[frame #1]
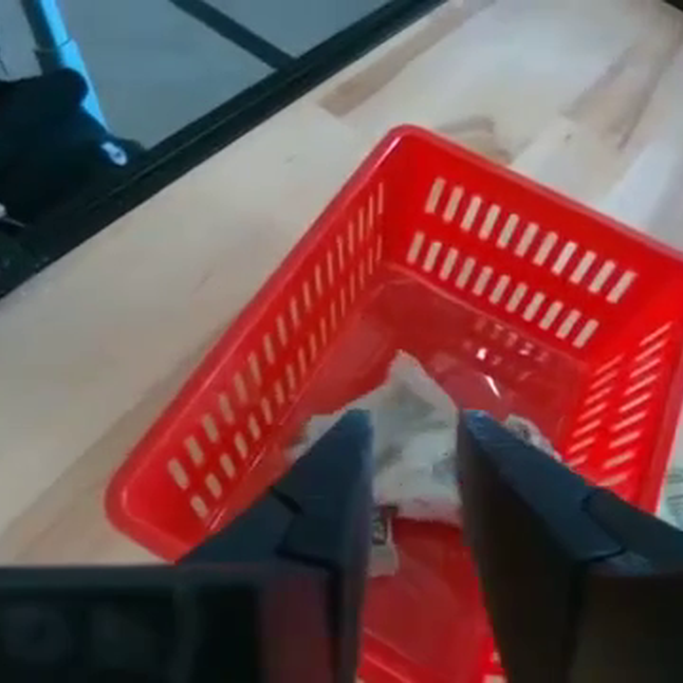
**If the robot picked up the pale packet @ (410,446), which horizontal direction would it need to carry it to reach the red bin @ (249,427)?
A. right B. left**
B

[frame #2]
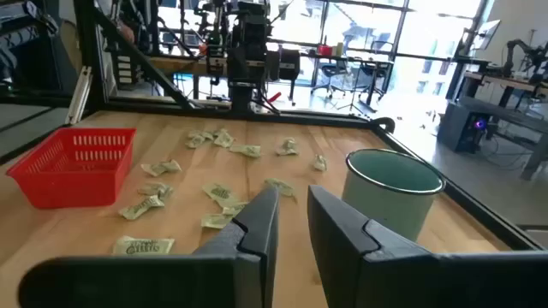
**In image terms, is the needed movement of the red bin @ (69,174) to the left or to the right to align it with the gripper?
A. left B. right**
B

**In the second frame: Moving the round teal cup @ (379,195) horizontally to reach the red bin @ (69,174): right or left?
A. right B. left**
B

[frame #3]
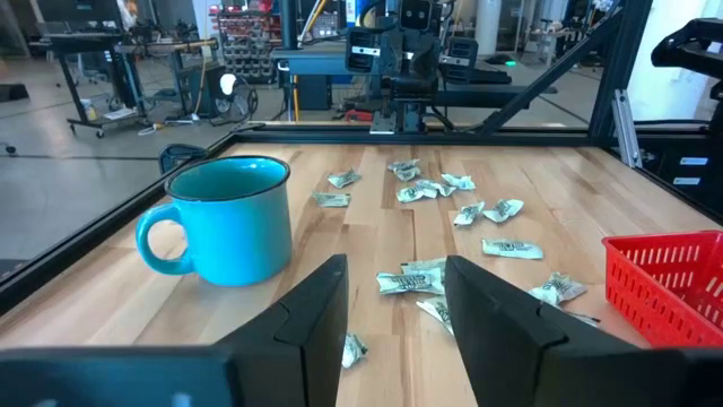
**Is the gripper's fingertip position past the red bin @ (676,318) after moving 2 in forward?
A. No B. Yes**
A

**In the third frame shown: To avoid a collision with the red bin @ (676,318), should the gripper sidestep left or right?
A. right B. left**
B

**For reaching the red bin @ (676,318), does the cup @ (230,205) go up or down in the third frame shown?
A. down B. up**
A

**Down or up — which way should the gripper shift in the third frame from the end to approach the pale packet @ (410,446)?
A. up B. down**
B

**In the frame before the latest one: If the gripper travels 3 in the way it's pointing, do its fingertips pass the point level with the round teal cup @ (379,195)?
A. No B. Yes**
A

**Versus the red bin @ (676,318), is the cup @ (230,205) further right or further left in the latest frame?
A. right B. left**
B

